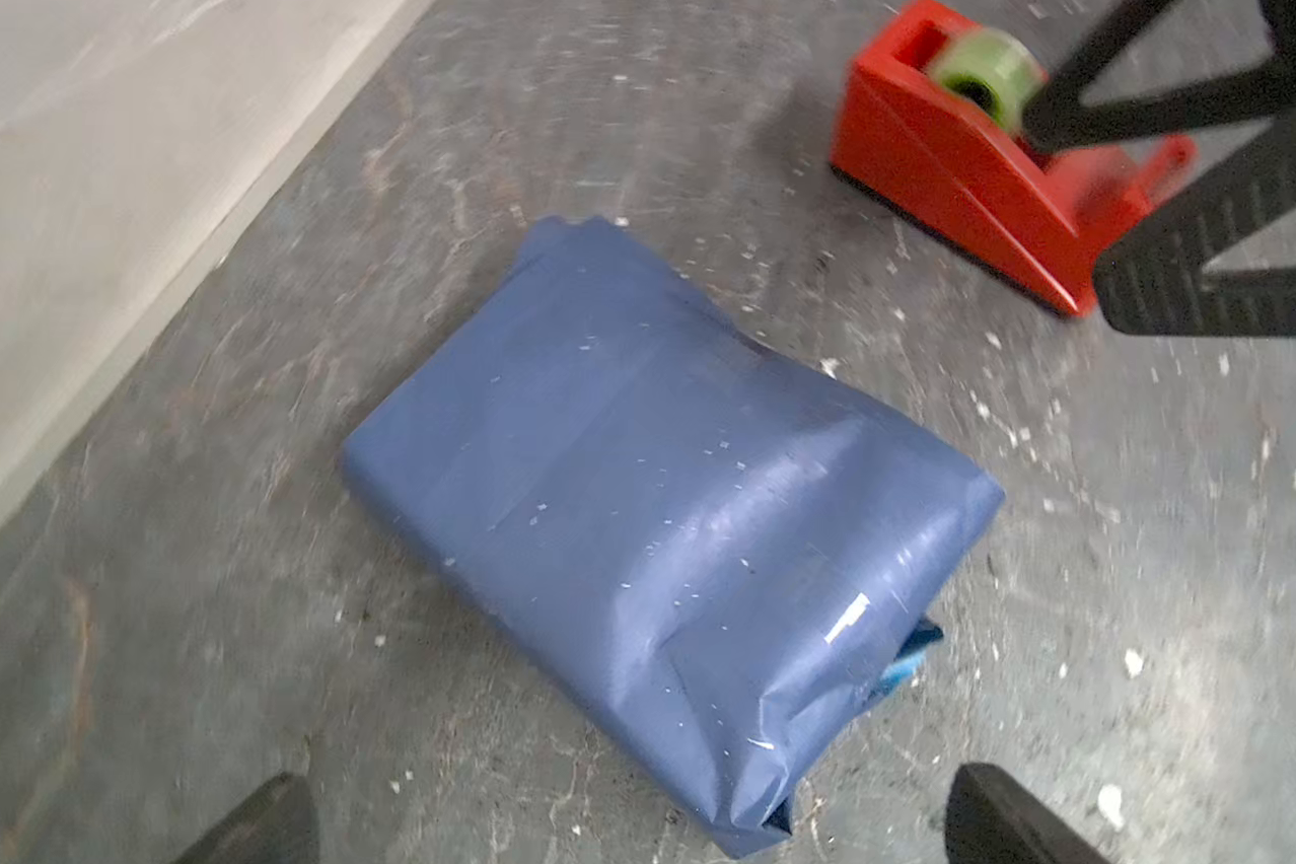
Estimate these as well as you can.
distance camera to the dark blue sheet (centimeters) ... 23.0
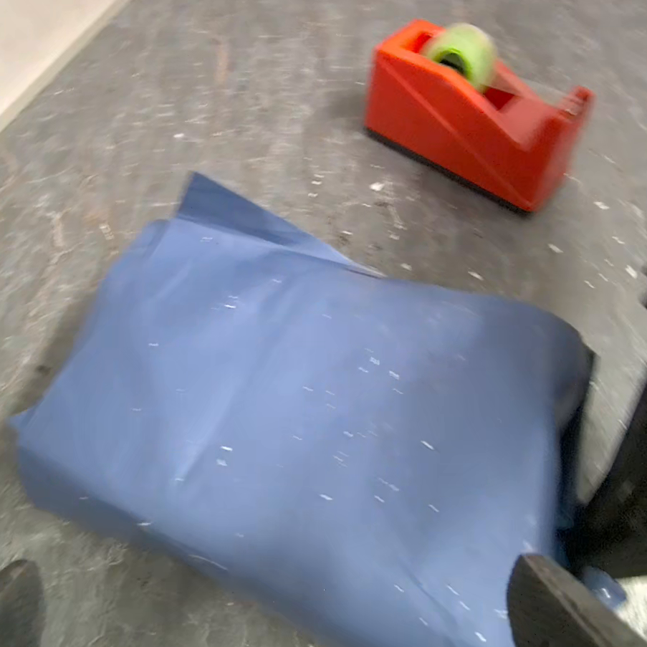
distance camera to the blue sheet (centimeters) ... 18.4
